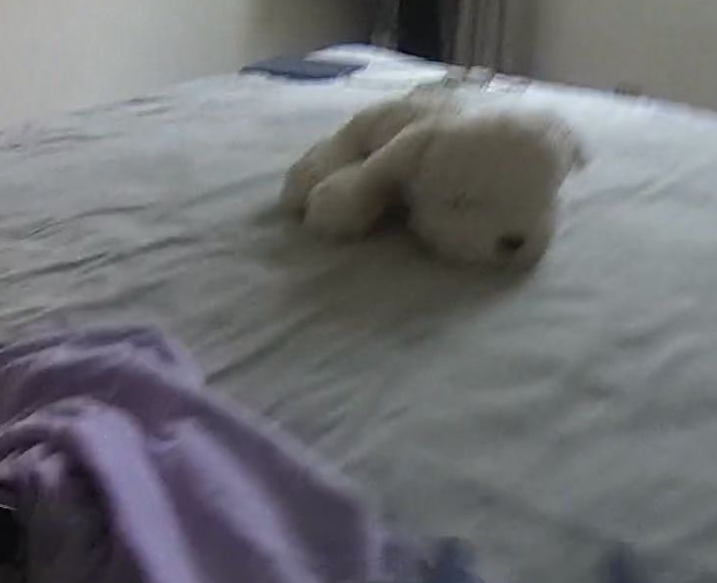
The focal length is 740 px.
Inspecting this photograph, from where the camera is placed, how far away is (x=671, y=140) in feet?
3.358

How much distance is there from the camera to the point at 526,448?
13.27 inches

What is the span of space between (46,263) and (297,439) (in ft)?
1.108

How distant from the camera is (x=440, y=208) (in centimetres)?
56.0

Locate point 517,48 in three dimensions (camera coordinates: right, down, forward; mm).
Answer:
(524, -869, 2476)

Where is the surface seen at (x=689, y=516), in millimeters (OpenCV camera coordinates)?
(141, 96, 283)

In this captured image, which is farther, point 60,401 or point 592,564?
point 60,401

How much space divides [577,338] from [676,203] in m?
0.364

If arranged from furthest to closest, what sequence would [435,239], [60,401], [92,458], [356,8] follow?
1. [356,8]
2. [435,239]
3. [60,401]
4. [92,458]

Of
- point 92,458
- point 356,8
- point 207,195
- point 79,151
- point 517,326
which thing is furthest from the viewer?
point 356,8

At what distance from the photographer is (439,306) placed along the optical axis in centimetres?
48.3

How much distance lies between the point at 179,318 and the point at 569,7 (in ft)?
7.592

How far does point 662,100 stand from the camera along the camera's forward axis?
228.6 cm

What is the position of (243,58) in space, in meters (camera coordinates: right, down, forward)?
(-0.407, -0.769, 2.357)

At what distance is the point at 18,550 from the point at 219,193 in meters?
0.531

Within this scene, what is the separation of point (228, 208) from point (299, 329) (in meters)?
0.264

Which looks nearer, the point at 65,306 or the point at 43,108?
the point at 65,306

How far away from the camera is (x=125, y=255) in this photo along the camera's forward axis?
1.909 ft

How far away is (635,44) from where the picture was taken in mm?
2287

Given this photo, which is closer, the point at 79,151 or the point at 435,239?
the point at 435,239

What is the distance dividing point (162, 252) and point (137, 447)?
0.332 metres

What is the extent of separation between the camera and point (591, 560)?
0.265 metres

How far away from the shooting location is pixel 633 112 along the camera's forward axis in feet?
4.067
